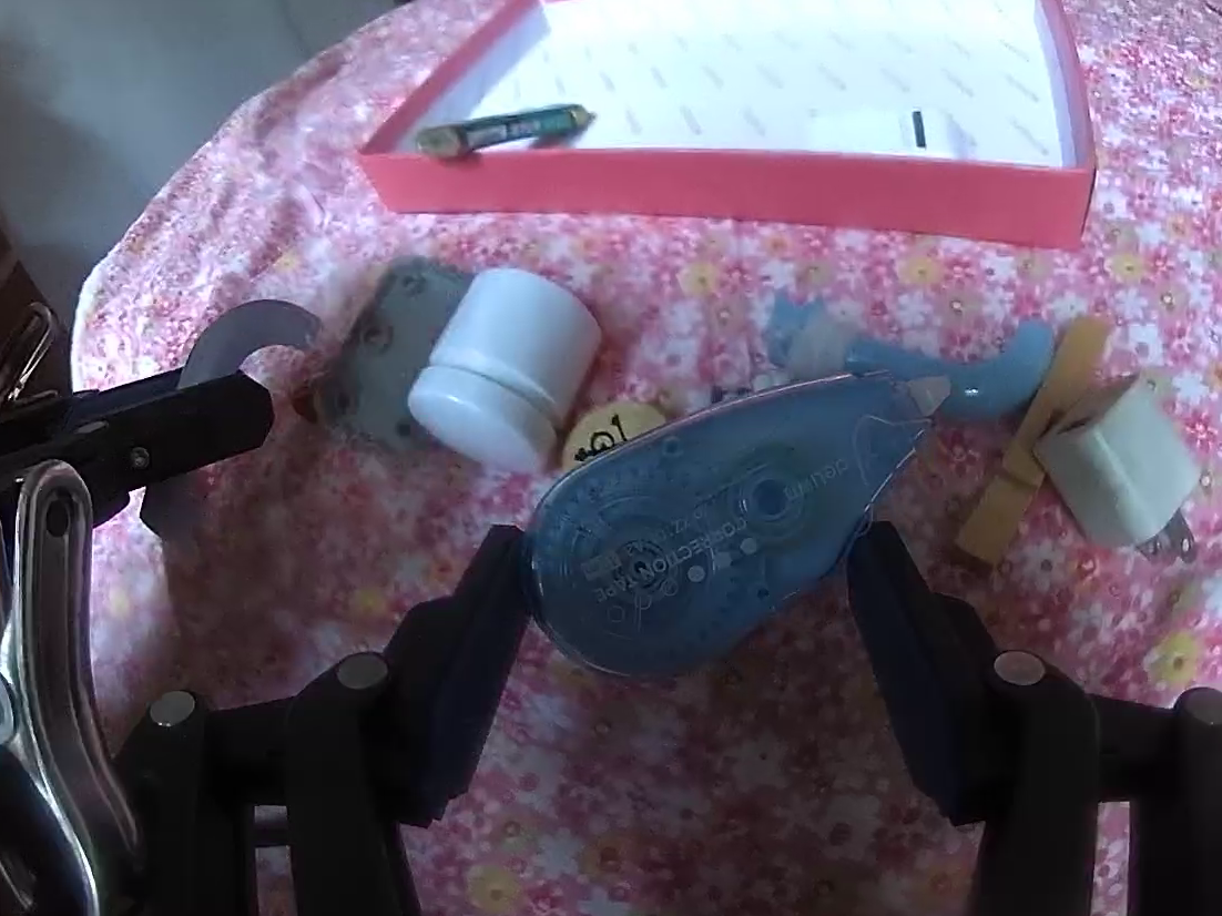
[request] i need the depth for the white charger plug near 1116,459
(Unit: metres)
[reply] 0.120m
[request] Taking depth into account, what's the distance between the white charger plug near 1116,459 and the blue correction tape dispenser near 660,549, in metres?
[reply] 0.093m
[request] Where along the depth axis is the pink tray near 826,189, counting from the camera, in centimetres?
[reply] 20.3cm
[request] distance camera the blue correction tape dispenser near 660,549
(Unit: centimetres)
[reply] 11.3cm
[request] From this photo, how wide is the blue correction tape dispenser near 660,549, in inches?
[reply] 1.4in
